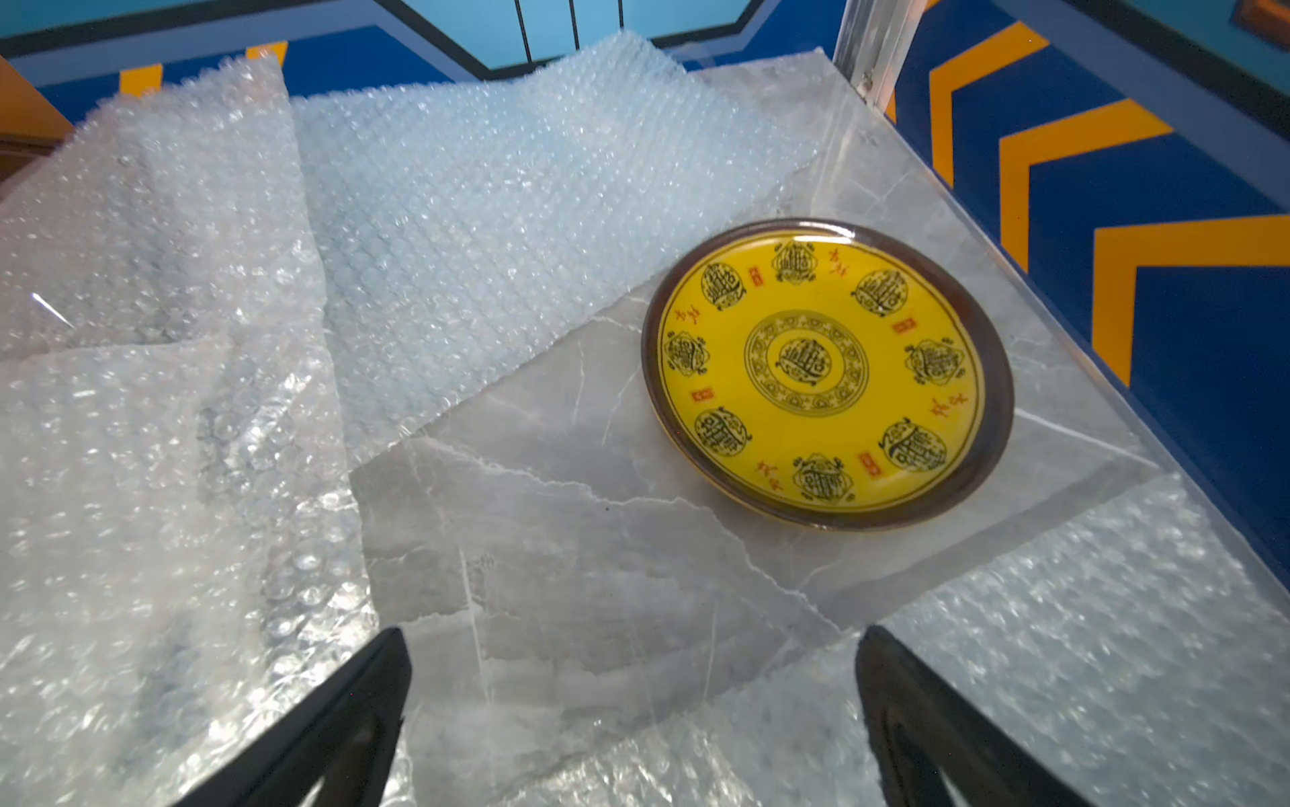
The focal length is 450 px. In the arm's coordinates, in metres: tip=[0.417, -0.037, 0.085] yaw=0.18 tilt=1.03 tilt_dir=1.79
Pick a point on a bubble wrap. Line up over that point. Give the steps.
Bubble wrap: pixel (499, 203)
Spot straight below the gripper: (649, 674)
Offset right in the picture ≈ -0.078 m
Offset up in the picture ≈ 0.207 m
Picture right, in the arm's axes = (cos(yaw), sin(yaw)) = (cos(0.18), sin(0.18)) = (0.984, 0.179)
Picture up, in the arm's axes = (-sin(yaw), cos(yaw)) = (-0.179, 0.984)
Move = offset right × picture right + offset up × picture up = -0.078 × (0.984, 0.179) + 0.207 × (-0.179, 0.984) = (-0.114, 0.190) m
New position = tip + move = (0.417, -0.037) + (-0.114, 0.190) = (0.303, 0.153) m
Length of the move = √((-0.114)² + 0.190²) = 0.222 m
Lined up before the move (within 0.02 m)? 0.222 ≥ 0.02, so no
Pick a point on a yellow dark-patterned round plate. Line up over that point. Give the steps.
Yellow dark-patterned round plate: pixel (830, 379)
Spot straight below the gripper: (649, 674)
Offset right in the picture ≈ 0.084 m
Offset up in the picture ≈ 0.110 m
Picture right, in the arm's axes = (cos(yaw), sin(yaw)) = (cos(0.18), sin(0.18)) = (0.984, 0.179)
Picture up, in the arm's axes = (-sin(yaw), cos(yaw)) = (-0.179, 0.984)
Move = offset right × picture right + offset up × picture up = 0.084 × (0.984, 0.179) + 0.110 × (-0.179, 0.984) = (0.063, 0.123) m
New position = tip + move = (0.417, -0.037) + (0.063, 0.123) = (0.480, 0.086) m
Length of the move = √(0.063² + 0.123²) = 0.138 m
Lined up before the move (within 0.02 m)? 0.138 ≥ 0.02, so no
